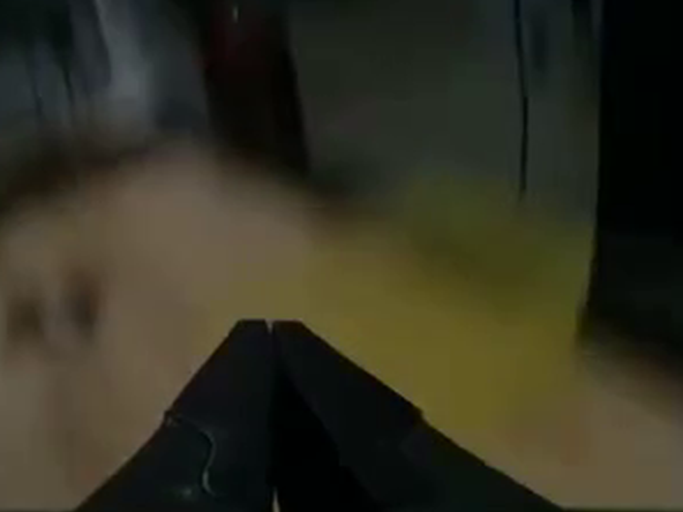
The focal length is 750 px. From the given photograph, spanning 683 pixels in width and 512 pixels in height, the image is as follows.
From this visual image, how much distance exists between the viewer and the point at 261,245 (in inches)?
19.96

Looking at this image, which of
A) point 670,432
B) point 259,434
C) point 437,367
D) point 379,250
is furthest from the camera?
point 379,250

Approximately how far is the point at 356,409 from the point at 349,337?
34.4 centimetres

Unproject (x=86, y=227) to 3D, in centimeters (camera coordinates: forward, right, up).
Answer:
(56.5, -20.0, 2.2)

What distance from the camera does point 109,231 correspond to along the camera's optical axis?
555 mm

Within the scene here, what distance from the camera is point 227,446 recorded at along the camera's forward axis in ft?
0.217

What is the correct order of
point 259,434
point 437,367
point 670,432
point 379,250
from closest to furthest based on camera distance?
point 259,434
point 670,432
point 437,367
point 379,250

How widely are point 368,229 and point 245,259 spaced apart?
3.25 inches

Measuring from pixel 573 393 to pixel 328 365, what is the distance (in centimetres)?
30.4

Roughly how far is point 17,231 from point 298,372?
1.842 feet

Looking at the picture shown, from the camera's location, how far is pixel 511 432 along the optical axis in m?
0.353

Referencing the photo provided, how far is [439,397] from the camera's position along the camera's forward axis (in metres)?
0.374

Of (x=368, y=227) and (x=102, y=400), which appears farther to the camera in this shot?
(x=368, y=227)

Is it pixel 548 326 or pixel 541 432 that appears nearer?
pixel 541 432

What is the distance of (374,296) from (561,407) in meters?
0.121

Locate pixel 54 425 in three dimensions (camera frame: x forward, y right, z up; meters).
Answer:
(0.394, -0.157, -0.094)

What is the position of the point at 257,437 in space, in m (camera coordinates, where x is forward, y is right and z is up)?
(0.068, -0.008, -0.016)

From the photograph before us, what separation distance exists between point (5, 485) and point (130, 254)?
20.0 centimetres

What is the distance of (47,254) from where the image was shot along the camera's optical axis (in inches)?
21.36

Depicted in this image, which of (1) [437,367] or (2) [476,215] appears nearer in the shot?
(1) [437,367]

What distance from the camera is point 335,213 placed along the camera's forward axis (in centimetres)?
52.5

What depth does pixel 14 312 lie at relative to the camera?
0.486 m

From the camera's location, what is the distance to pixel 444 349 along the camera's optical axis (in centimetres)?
40.0
